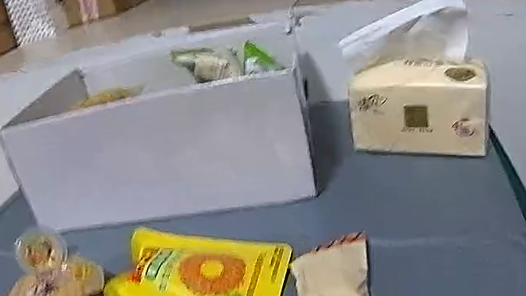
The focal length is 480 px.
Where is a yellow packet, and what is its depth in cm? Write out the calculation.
Pixel: (188, 272)
Edge pixels: (133, 268), (283, 286)
Size in pixels = sqrt((283 - 133)^2 + (286 - 268)^2) = 151 px
Real size ≈ 10.8 cm
Distance from the camera = focal length * real size / size in pixels = 480 * 10.8 / 151 = 34.3 cm
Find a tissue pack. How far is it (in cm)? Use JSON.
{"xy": [410, 106], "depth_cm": 41.4}
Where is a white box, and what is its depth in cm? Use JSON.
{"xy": [179, 148], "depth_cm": 40.6}
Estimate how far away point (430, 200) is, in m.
0.377
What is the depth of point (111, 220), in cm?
45.5
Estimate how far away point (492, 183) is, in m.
0.376
